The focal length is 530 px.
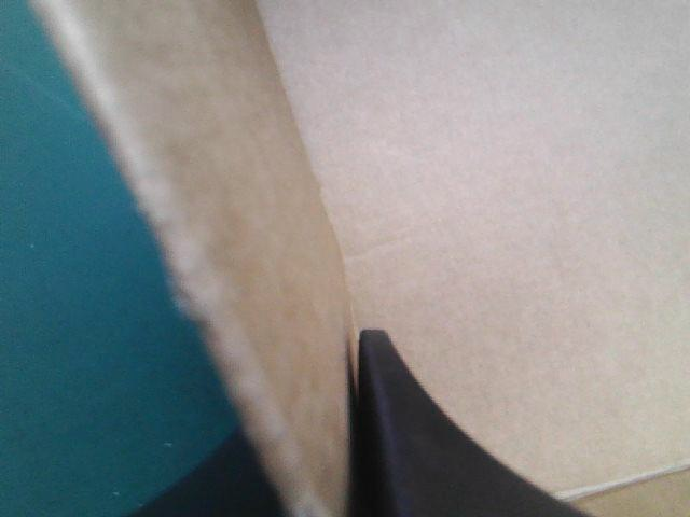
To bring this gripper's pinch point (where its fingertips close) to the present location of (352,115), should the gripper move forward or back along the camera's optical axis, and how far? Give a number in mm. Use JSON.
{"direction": "forward", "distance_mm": 80}

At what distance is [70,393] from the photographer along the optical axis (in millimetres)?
211

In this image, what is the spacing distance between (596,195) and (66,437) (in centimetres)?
22.6

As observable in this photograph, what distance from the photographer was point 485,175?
0.202 meters

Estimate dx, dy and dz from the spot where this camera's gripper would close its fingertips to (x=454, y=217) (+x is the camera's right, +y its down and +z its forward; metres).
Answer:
(0.042, -0.037, 0.083)

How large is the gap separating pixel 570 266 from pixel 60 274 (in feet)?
0.636

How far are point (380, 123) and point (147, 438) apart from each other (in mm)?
154

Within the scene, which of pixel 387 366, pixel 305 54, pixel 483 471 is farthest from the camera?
pixel 305 54

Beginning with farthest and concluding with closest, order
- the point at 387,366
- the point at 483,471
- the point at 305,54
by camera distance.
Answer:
1. the point at 305,54
2. the point at 387,366
3. the point at 483,471

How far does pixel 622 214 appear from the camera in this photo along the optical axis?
0.666ft

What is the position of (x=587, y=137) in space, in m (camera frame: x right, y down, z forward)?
(0.092, -0.035, 0.200)

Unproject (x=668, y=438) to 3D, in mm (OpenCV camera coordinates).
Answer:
(129, 81, 211)

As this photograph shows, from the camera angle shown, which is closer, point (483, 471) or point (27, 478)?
point (483, 471)

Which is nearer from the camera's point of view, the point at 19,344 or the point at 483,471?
the point at 483,471

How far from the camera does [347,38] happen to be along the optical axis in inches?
7.76

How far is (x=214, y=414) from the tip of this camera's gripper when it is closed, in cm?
11.1

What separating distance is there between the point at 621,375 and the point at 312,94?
16.1cm

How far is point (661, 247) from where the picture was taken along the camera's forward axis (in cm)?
20.4

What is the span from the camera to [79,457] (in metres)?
0.214

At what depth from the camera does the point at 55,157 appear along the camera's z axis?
0.202 m

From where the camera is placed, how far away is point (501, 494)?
0.201ft

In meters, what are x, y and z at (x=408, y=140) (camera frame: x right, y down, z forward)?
(0.025, -0.035, 0.201)

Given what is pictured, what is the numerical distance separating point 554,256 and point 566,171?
32mm

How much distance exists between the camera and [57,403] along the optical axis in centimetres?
21.1

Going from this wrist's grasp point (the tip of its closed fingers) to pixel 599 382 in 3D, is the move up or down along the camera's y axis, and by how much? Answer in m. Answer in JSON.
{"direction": "down", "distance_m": 0.027}

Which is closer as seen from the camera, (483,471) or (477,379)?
(483,471)

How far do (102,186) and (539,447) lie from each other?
0.643 ft
